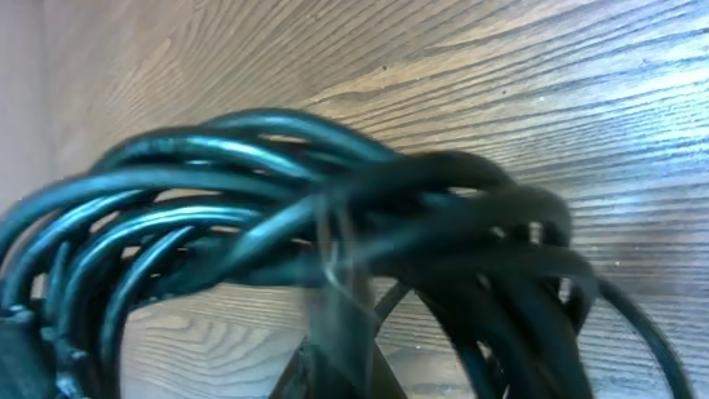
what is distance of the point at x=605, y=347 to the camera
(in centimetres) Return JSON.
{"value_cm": 17}
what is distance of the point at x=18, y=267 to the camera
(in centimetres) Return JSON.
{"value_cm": 7}
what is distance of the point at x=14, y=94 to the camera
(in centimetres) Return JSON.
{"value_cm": 70}
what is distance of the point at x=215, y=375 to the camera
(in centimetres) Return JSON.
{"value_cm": 38}
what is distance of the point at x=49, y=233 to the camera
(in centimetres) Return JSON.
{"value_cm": 7}
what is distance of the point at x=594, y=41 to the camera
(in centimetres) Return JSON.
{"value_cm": 17}
